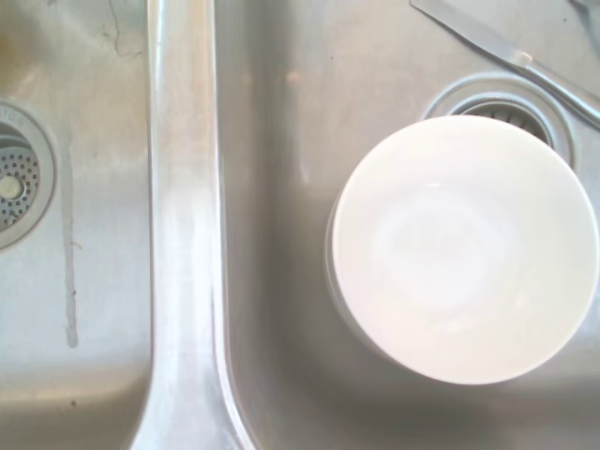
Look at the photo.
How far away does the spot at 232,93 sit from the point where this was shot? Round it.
11 inches.
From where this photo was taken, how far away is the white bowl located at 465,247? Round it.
14 inches.
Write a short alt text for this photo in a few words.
White bowl in a double sink
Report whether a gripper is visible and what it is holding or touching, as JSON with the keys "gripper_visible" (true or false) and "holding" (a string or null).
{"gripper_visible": false, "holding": null}
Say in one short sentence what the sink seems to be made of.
The sink seems to be made of stainless steel.
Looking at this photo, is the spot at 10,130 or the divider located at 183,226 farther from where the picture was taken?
The spot at 10,130.
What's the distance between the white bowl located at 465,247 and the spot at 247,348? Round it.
6 inches.
